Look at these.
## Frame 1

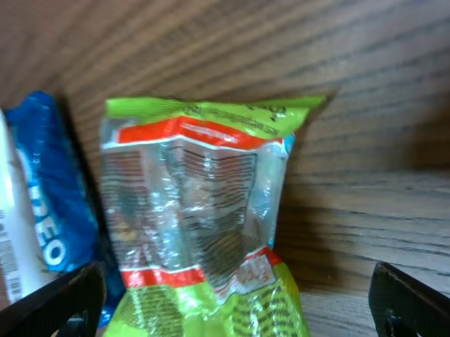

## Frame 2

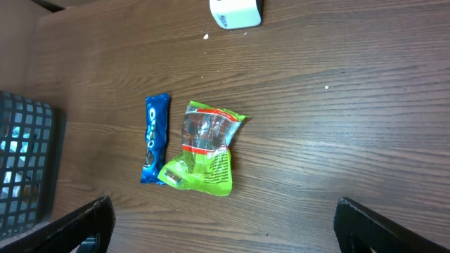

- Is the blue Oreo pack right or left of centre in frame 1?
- left
